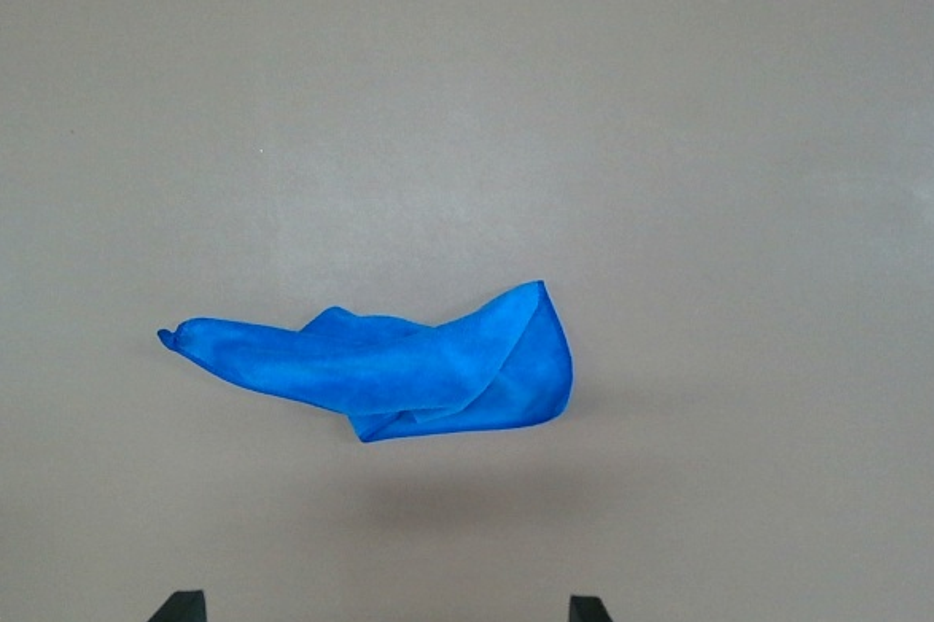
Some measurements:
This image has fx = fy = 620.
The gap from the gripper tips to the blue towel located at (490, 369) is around 36.0 centimetres.
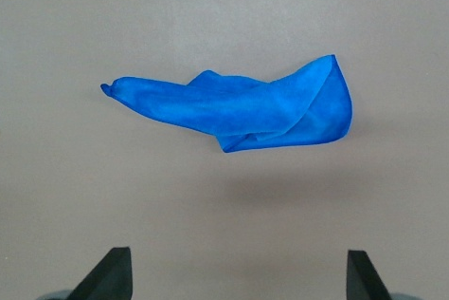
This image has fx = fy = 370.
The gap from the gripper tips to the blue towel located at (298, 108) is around 35.1 centimetres.
